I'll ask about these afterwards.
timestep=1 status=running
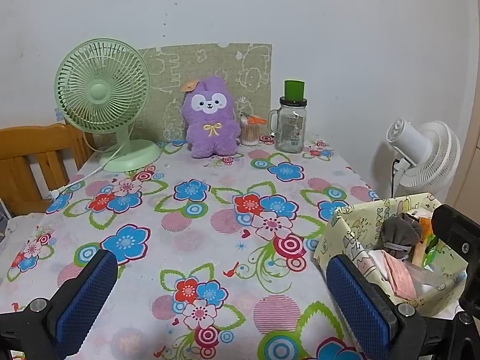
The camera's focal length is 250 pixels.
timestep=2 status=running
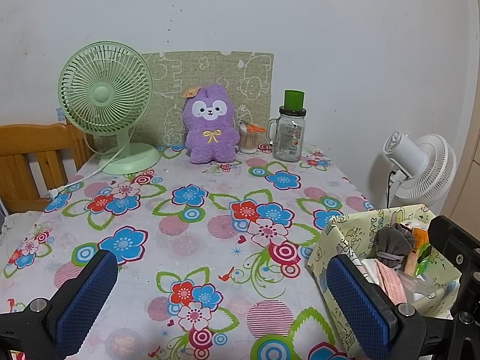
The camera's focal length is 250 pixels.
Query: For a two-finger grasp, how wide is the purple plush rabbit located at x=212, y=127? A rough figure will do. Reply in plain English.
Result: Roughly 131 mm.
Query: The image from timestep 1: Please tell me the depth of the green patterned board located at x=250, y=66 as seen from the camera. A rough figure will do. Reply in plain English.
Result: Roughly 666 mm.
